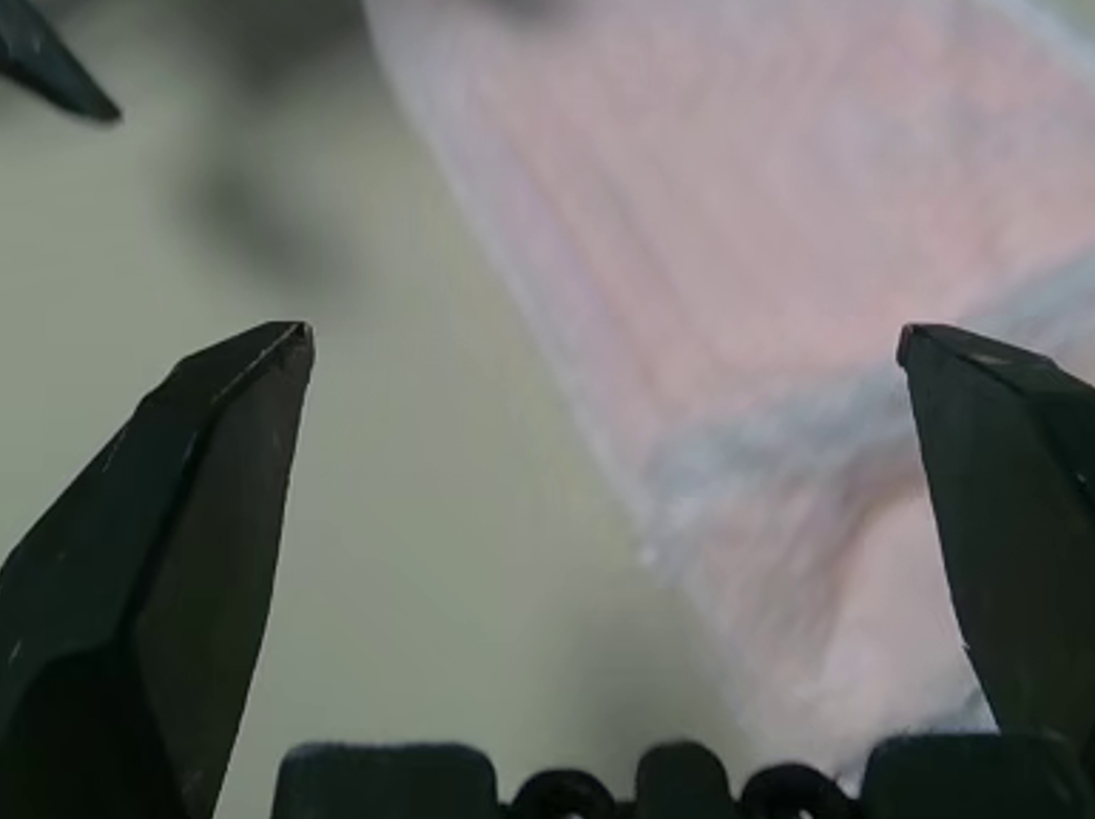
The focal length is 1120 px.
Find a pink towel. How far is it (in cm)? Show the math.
Position in the image: (743, 120)
Edges: (547, 348), (1091, 50)
Span in pixels = √((1091 − 547)² + (348 − 50)²) = 620 px
Real span ≈ 12.3 cm
Distance from the camera = focal length × real span ÷ span in pixels = 1120 × 12.3 ÷ 620 = 22.2 cm
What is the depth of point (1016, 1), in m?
0.23
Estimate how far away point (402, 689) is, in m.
0.18
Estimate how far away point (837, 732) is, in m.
0.16
